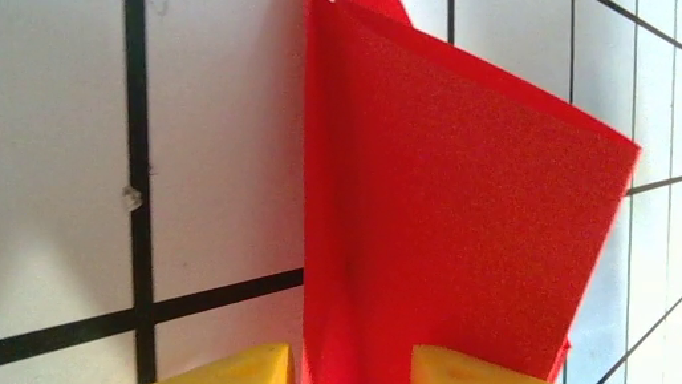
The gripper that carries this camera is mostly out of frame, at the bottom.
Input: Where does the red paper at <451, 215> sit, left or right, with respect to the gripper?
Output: Right, that's it.
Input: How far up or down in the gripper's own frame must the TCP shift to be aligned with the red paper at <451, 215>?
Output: You'd move 1.1 inches up.
